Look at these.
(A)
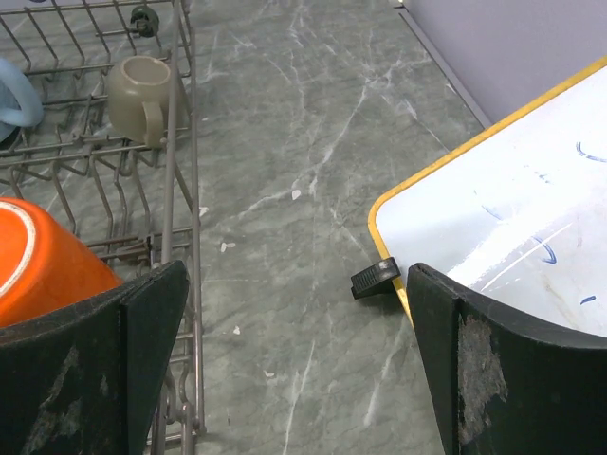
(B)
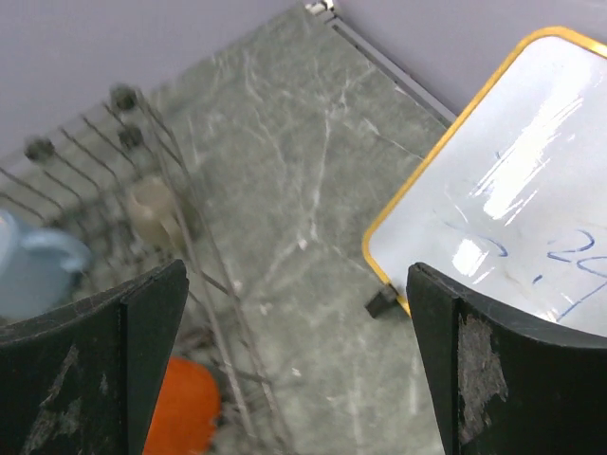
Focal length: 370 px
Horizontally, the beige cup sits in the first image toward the left.
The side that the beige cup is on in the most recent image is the left.
